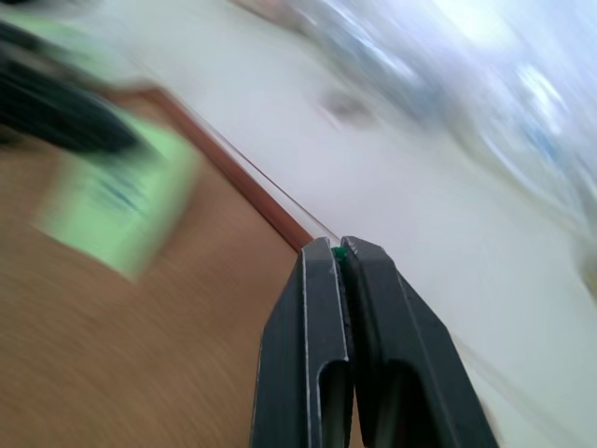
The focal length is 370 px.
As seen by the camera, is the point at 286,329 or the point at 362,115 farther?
the point at 362,115

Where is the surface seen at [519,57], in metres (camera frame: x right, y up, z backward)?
(0.215, 0.157, -0.342)

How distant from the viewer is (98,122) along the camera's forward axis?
172mm

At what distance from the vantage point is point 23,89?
0.547 feet

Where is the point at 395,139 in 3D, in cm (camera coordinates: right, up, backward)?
(10.6, 8.7, -37.9)

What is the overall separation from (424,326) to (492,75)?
1.244ft

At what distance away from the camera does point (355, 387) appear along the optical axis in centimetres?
6.6

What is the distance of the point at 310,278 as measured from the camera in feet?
0.24

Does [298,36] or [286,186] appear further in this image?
[298,36]

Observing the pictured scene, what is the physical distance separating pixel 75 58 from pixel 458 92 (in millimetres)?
375

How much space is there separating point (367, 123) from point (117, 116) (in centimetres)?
27.0

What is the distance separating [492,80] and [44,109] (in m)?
0.38

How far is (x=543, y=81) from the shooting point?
1.082 feet

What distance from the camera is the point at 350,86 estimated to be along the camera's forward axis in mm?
427

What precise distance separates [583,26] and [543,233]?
7.24 inches

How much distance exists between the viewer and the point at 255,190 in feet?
0.95

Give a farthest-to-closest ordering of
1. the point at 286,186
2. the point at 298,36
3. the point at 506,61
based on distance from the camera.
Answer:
the point at 298,36 → the point at 506,61 → the point at 286,186

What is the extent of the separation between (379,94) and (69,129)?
0.33 m

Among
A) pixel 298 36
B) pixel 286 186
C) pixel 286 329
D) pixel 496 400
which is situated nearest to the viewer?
pixel 286 329

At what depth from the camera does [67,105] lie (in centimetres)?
16.9

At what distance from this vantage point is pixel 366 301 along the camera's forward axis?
0.07 metres

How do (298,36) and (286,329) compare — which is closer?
(286,329)

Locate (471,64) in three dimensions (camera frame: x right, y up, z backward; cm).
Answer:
(18.6, 16.5, -37.7)
